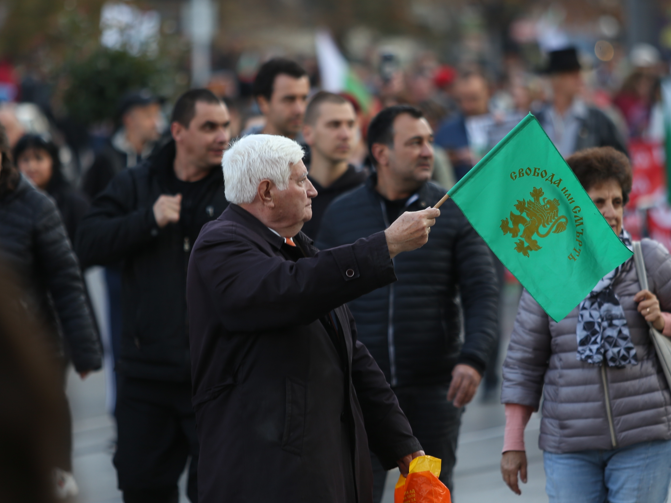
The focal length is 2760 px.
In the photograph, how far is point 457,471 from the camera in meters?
16.0

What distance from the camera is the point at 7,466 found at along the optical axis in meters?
3.07

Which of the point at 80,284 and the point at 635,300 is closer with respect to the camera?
the point at 635,300

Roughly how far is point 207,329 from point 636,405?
1750mm

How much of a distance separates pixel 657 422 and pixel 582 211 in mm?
743

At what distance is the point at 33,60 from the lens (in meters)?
49.9

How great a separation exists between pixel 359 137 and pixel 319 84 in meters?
12.6

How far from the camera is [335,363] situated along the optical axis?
788cm

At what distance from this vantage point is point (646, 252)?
9.44m

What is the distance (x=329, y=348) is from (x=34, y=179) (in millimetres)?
9821

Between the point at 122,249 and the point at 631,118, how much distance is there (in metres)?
24.9

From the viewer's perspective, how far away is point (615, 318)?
29.8 feet

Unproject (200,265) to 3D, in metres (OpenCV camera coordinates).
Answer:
(-0.39, 0.04, 7.98)

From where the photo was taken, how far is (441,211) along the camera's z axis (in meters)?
11.7

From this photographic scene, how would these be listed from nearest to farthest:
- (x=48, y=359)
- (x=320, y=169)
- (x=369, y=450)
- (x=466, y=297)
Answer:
(x=48, y=359), (x=369, y=450), (x=466, y=297), (x=320, y=169)

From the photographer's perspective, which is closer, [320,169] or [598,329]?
[598,329]

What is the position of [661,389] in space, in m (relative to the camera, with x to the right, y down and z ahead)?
(1.07, 0.46, 9.09)

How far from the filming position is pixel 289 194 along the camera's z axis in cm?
811

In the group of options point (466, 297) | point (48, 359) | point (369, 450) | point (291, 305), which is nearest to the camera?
point (48, 359)

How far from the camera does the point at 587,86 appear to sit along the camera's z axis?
32749mm

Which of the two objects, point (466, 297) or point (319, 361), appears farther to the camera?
point (466, 297)

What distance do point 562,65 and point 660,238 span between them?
37.4ft

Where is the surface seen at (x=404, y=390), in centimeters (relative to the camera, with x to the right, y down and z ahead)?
(27, 55, 1091)
